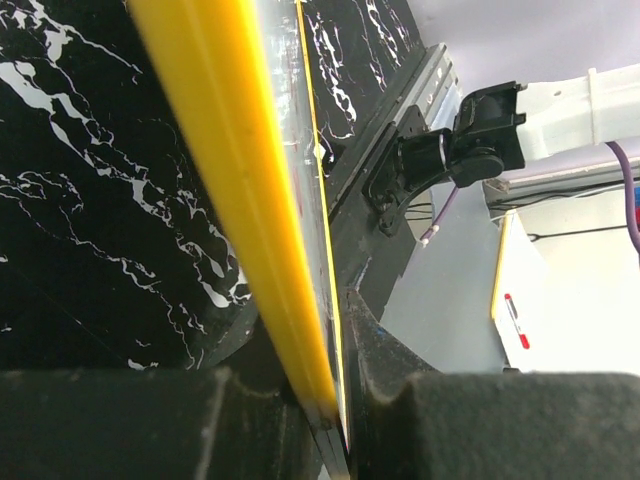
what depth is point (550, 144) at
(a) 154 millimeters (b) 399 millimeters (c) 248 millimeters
b
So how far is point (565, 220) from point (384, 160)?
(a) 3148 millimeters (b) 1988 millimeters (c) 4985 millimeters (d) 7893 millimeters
a
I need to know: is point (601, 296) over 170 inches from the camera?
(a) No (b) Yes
a
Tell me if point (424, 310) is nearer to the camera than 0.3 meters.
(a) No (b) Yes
a
